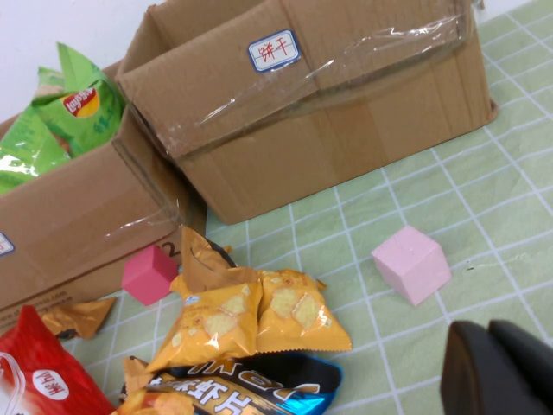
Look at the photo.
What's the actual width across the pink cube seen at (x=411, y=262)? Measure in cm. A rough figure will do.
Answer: Around 5 centimetres
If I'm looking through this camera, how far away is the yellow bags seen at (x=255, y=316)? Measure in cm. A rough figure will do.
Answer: Around 37 centimetres
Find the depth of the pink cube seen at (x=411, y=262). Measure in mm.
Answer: Around 365 millimetres
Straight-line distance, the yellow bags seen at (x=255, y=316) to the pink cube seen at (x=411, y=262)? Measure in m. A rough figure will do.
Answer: Around 0.12 metres
